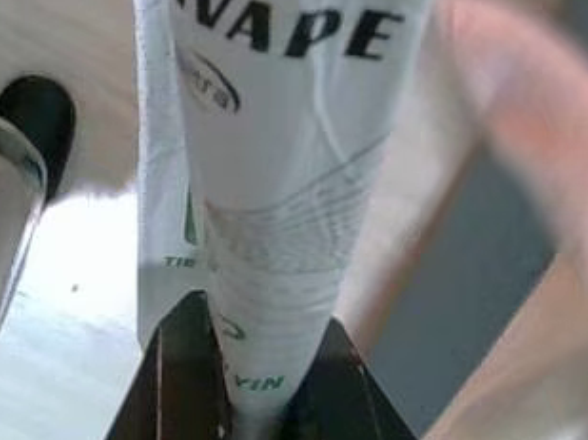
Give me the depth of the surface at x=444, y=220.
approximately 26.3in
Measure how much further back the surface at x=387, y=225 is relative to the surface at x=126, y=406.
approximately 23.2in
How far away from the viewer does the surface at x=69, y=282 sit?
approximately 24.2in
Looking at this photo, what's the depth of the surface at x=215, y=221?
approximately 2.4in
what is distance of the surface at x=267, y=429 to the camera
approximately 3.2in
